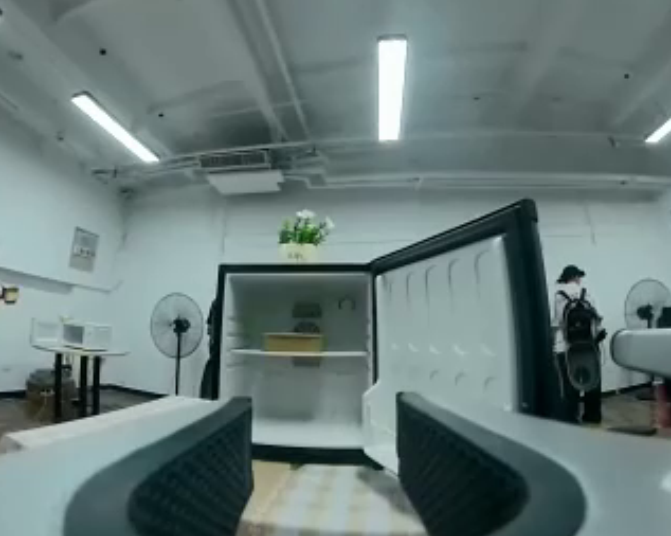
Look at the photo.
Which has the larger distance to the camera, the spot at (x=24, y=242) or the spot at (x=278, y=30)?
=> The spot at (x=24, y=242)
Let me know the depth of the spot at (x=549, y=147). [centimetres]
=> 385 cm
In this picture, how far from the camera is the spot at (x=32, y=119)? [centimetres]
=> 236 cm
does the spot at (x=77, y=26) sit closer to the lens than the spot at (x=502, y=51) does
=> Yes
From this vantage point, how far off is the spot at (x=153, y=206)? [centimetres]
=> 442 cm
